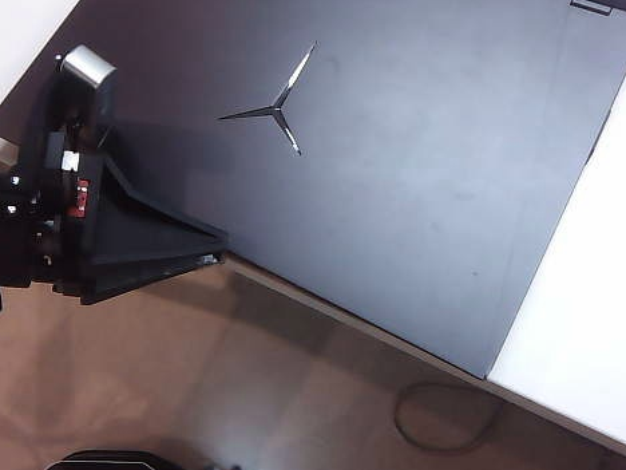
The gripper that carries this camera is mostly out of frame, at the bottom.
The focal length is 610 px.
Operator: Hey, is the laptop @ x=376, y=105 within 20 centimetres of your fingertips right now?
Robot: nope
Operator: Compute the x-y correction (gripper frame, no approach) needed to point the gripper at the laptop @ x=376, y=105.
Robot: right 6.6 centimetres / down 5.0 centimetres
